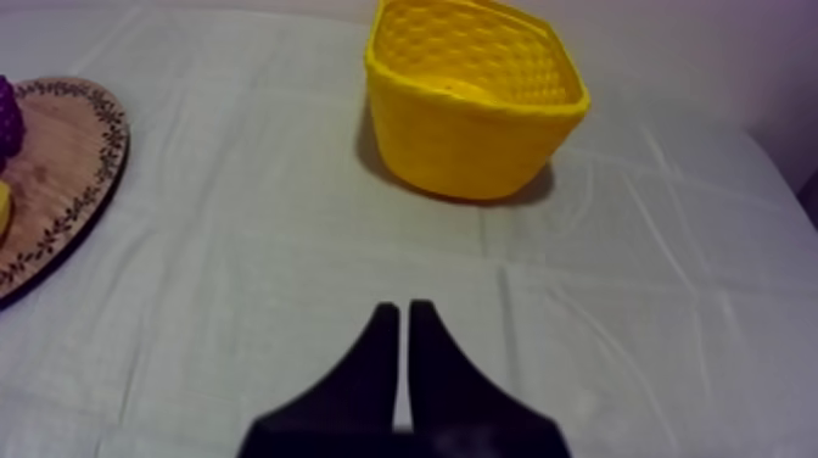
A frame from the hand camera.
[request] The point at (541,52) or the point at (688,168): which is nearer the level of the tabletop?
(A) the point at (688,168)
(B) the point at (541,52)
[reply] (A)
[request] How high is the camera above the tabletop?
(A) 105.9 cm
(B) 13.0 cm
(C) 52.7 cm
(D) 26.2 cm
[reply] (D)
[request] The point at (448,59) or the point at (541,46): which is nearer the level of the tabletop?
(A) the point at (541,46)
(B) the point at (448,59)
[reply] (B)
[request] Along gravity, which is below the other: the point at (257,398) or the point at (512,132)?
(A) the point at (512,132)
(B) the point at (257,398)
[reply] (B)
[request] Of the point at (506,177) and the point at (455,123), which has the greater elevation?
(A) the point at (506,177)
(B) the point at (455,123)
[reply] (B)
